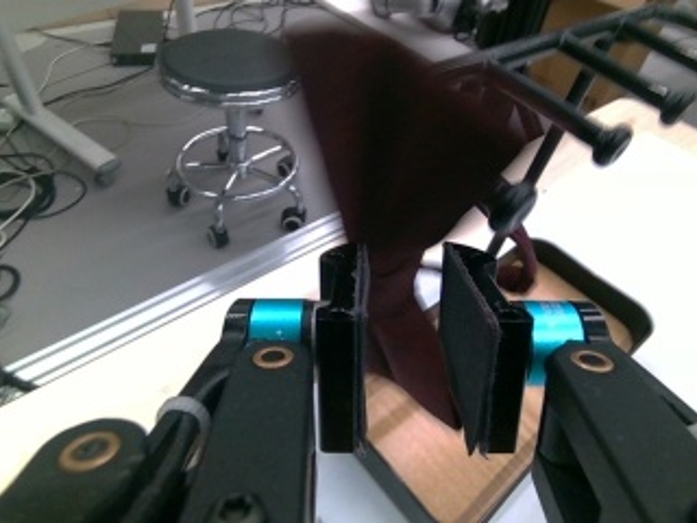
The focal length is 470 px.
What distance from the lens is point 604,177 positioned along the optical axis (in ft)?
1.47

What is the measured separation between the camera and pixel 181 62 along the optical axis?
0.98 m

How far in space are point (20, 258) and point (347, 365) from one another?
1.29m

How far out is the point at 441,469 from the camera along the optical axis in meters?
0.23

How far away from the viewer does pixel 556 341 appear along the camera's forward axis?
0.246 feet

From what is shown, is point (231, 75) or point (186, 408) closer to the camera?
point (186, 408)

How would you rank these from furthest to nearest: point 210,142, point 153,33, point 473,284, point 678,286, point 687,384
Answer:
point 153,33
point 210,142
point 678,286
point 687,384
point 473,284

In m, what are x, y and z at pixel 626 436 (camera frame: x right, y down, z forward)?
(0.032, 0.020, 0.053)

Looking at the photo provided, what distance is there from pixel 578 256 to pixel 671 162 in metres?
0.21

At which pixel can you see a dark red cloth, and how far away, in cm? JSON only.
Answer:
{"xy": [386, 186], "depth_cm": 11.7}

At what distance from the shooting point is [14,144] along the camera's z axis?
4.517 feet

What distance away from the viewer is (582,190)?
1.407 ft

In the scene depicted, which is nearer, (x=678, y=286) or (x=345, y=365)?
(x=345, y=365)

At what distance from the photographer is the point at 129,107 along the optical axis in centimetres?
157.4

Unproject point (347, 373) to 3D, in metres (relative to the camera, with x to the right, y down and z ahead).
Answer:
(0.000, 0.018, 0.077)

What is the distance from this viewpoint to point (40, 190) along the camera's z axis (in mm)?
1249

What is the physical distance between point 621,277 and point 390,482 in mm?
251

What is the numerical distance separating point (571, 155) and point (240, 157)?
0.88m
